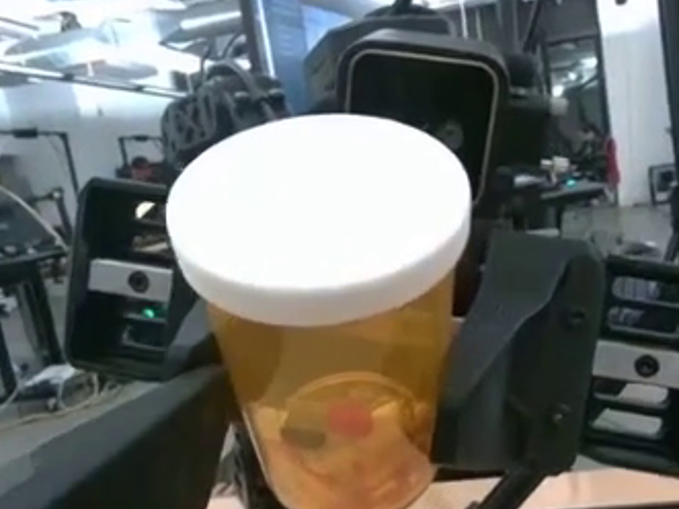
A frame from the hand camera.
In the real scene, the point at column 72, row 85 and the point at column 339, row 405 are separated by 593 cm, point to point.
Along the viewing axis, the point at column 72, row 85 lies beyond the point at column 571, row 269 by 534 cm.
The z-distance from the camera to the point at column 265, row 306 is 9 cm.
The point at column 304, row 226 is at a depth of 10 cm.
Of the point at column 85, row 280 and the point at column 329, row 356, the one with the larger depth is the point at column 85, row 280.
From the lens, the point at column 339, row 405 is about 11 cm away.
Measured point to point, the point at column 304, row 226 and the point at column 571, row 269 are 8 cm apart.
